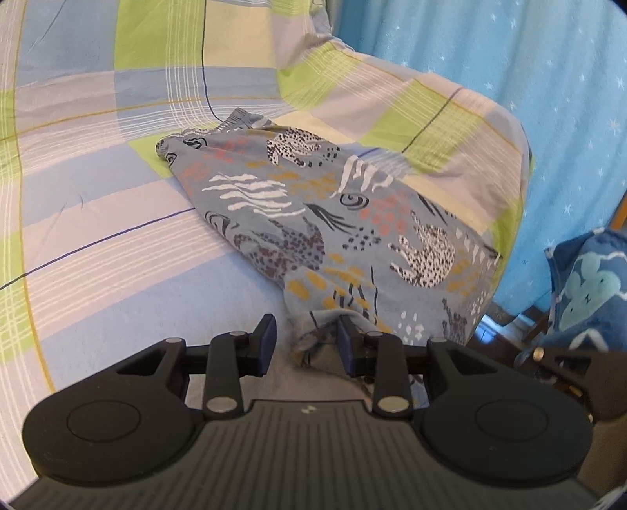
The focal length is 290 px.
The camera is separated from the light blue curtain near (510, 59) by 443 mm.
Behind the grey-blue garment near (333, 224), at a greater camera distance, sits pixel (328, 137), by 228 mm.
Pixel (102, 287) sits 167 mm from the camera.
